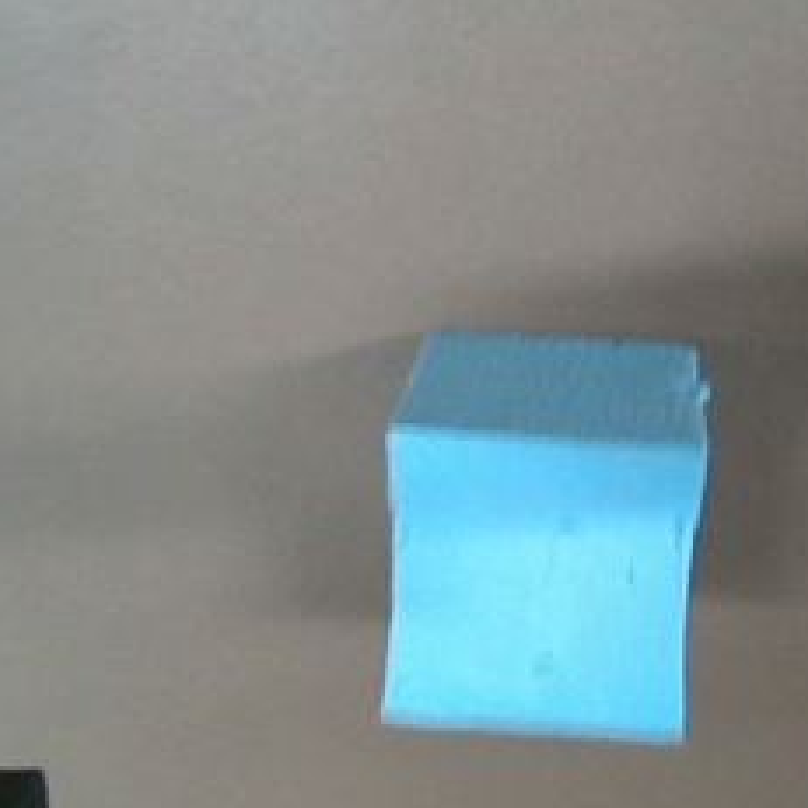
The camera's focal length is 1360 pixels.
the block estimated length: 8 centimeters.
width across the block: 6 centimeters.
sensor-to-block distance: 25 centimeters.
